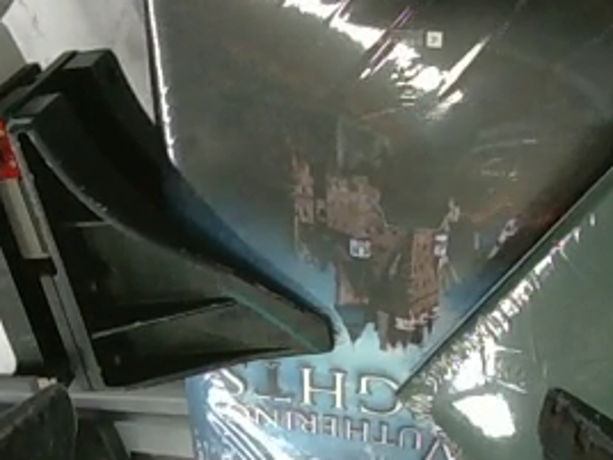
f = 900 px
3D distance between pixel (x=26, y=268) and pixel (x=586, y=433) (centimeters): 20.2
sensor-to-pixel (x=586, y=433) distance (centimeters): 11.8
measured distance pixel (x=609, y=442) to pixel (x=378, y=37) (centimeters): 16.4
